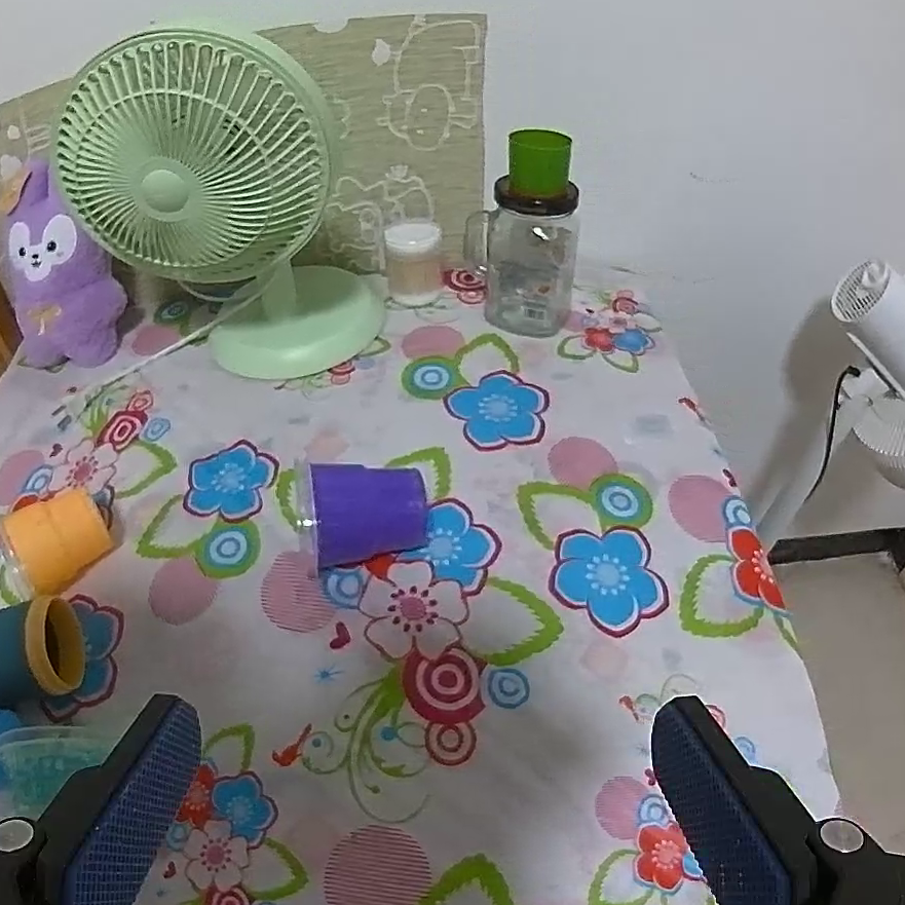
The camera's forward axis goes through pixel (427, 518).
**Question:** Give the position of the purple plush toy in the camera frame (x right, y down, z forward), in centimetres.
**Answer:** (-35.5, -23.5, 52.4)

**Question:** With axes x right, y down, z forward, give the vector in centimetres that goes from the camera to the purple cup.
**Answer:** (-3.4, -1.2, 38.5)

